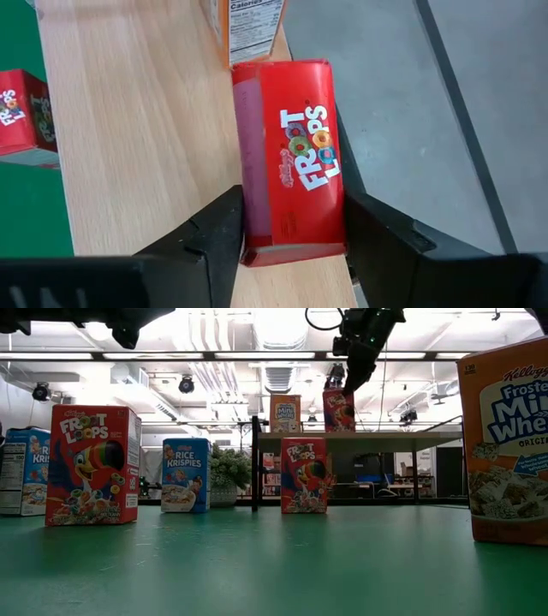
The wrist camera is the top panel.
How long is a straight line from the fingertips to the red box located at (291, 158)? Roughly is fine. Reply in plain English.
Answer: Straight-line range from the fingertips to the red box located at (291, 158): 1 inch.
